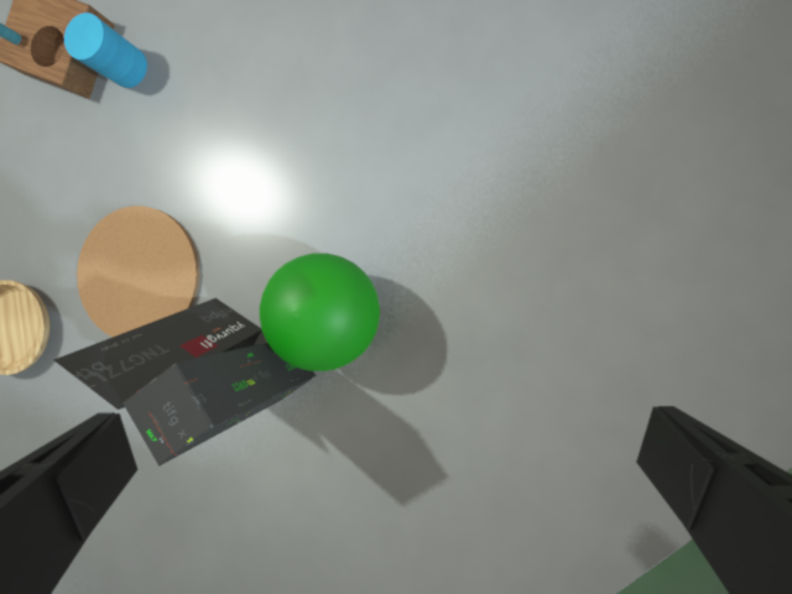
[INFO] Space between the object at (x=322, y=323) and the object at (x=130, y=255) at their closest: 2.9 in
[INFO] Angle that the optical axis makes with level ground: 80 deg
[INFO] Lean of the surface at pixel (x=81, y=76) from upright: 0 deg
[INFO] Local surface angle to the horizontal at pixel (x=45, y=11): 0 deg
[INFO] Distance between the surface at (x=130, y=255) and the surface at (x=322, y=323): 7.1 in
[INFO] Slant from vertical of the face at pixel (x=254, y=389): 0 deg
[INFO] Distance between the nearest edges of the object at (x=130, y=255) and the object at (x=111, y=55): 3.4 in
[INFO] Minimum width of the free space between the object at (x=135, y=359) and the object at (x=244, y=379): 0.3 in
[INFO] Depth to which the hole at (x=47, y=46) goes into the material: 0.5 in
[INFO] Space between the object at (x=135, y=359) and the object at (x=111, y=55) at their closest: 6.5 in
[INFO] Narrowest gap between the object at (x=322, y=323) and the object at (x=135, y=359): 1.1 in
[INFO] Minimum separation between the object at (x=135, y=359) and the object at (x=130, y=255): 0.5 in
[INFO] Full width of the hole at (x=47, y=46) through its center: 1.1 in
